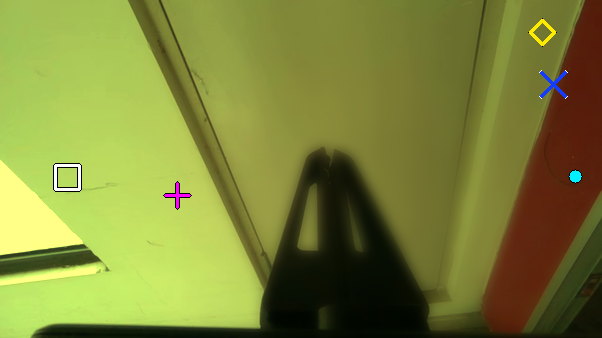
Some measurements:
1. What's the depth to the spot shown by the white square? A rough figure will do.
~65 centimeters.
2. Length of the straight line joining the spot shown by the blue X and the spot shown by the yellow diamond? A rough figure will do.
~10 centimeters.
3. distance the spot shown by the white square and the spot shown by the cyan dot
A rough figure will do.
~98 centimeters.
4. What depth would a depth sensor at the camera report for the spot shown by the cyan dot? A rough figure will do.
~51 centimeters.
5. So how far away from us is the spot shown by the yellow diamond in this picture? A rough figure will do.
~48 centimeters.
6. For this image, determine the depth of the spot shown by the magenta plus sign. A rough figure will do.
~68 centimeters.
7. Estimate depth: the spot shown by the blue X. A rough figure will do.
~52 centimeters.
